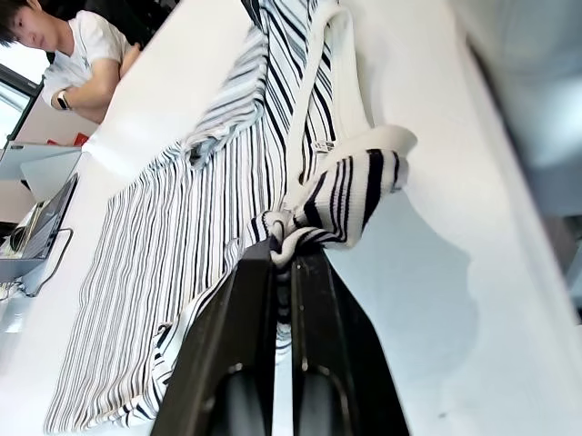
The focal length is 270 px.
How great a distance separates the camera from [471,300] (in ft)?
0.398

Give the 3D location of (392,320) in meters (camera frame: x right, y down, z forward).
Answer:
(0.049, 0.043, 0.136)

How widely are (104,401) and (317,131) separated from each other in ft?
0.987

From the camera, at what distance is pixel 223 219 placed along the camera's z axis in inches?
9.00

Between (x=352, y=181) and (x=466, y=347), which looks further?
(x=466, y=347)

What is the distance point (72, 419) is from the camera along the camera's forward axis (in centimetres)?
28.1

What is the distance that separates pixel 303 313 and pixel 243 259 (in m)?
0.024

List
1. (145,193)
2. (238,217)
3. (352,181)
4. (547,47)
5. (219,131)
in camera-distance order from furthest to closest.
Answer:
(145,193) → (219,131) → (238,217) → (547,47) → (352,181)

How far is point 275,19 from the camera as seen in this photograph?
0.261m

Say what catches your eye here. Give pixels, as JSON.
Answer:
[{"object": "open laptop", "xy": [35, 232]}]

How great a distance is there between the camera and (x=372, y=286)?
0.483ft

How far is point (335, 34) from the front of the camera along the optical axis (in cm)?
20.7

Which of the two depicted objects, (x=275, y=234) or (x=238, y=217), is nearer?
(x=275, y=234)

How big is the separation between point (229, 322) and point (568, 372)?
12.2cm

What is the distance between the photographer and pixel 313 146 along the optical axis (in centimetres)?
18.5

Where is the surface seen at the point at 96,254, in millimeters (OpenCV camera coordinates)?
(-292, 33, 411)

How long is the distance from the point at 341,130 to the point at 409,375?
0.138 m

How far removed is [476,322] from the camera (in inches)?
4.62
